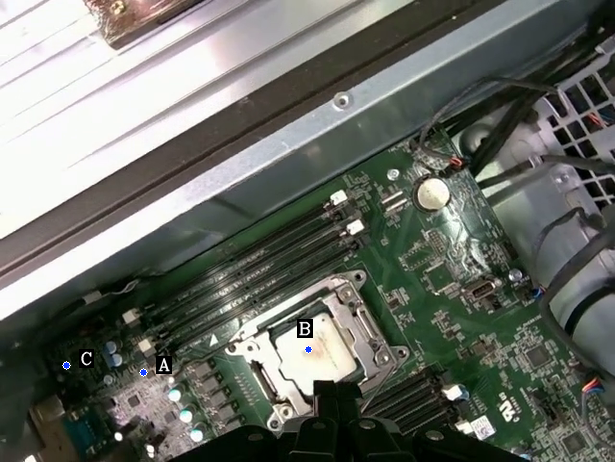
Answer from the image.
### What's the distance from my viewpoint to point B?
23.8 centimetres

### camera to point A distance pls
24.9 centimetres

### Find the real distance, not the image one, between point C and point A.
5.3 centimetres

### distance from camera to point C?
25.0 centimetres

